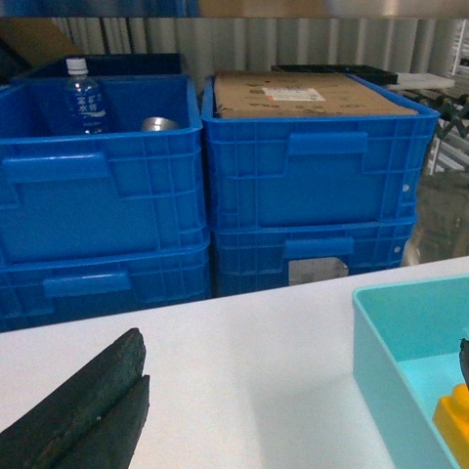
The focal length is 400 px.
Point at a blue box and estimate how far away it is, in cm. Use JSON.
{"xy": [281, 171], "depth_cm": 53.5}
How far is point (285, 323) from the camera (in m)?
0.474
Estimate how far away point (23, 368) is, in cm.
41.7
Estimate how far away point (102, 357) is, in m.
0.086
